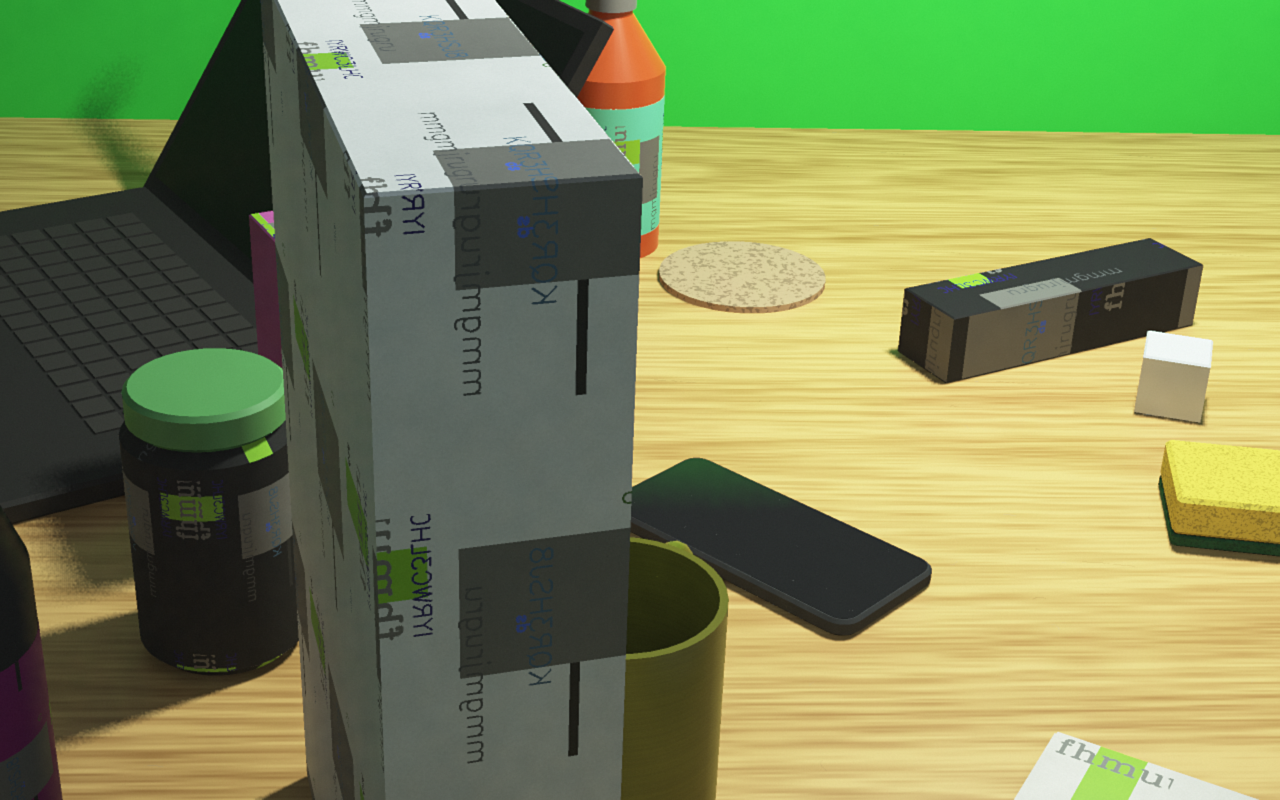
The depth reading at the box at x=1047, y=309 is 100cm.
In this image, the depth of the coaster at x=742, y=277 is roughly 110cm.
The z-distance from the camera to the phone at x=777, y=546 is 82cm.
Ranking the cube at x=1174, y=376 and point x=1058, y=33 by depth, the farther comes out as point x=1058, y=33.
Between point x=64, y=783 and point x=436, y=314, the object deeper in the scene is point x=64, y=783.
